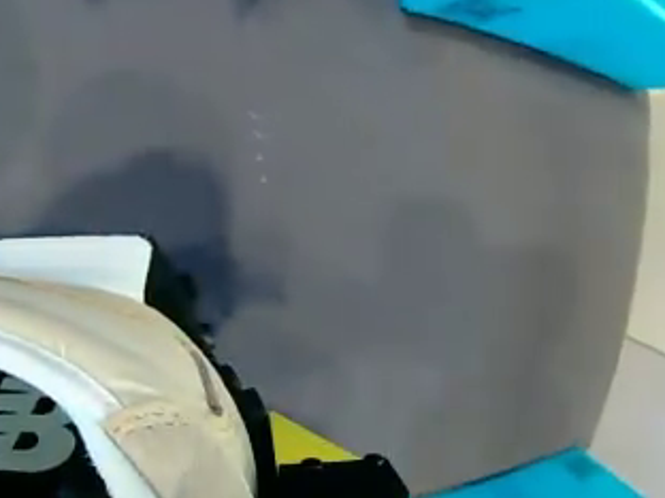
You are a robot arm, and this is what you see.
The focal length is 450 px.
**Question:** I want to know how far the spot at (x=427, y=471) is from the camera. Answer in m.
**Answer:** 0.372

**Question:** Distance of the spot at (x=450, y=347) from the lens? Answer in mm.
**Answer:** 348

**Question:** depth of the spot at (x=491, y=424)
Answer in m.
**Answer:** 0.387

